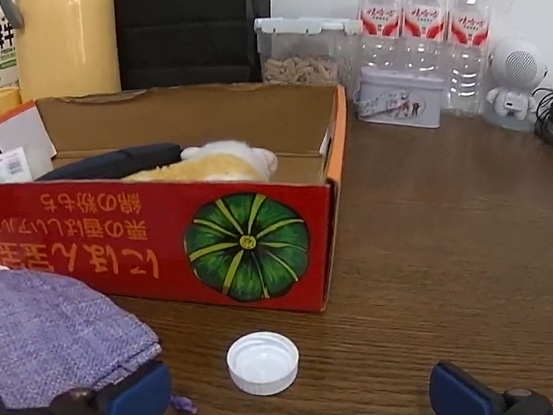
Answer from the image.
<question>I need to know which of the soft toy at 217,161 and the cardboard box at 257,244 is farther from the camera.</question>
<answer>The soft toy</answer>
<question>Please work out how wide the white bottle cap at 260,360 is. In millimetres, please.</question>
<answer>~30 mm</answer>
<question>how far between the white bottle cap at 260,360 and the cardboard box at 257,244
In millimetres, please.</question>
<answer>~53 mm</answer>
